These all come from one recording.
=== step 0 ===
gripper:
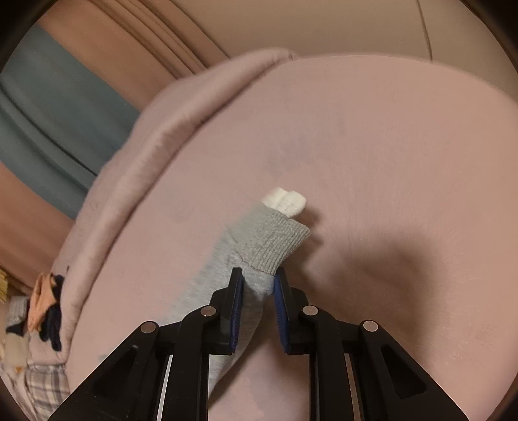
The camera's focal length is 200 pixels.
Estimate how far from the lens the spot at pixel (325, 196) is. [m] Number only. 0.173
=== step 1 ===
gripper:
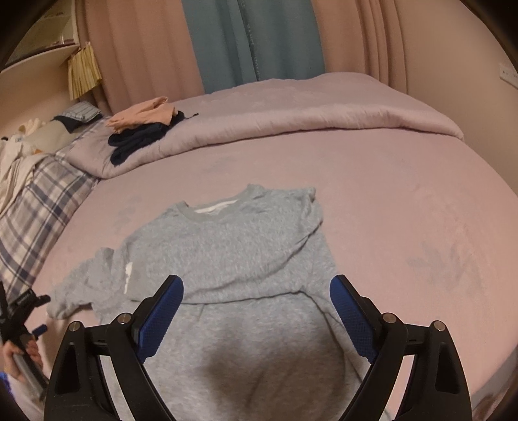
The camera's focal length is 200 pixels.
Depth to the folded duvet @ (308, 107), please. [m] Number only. 0.537
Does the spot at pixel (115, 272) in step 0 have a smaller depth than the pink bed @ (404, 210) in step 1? No.
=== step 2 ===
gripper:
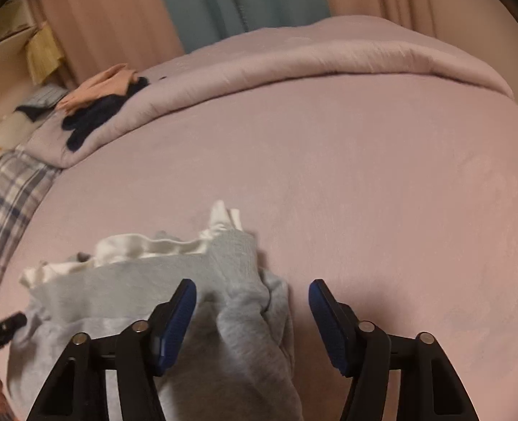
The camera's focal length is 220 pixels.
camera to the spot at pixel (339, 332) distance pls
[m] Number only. 0.071
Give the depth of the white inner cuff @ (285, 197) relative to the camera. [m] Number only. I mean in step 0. 0.164
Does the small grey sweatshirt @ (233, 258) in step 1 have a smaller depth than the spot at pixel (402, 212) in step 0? No.
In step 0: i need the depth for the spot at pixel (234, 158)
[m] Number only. 0.287
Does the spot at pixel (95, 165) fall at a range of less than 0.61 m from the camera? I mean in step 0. No.
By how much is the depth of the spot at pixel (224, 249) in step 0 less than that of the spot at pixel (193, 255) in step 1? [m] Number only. 0.148
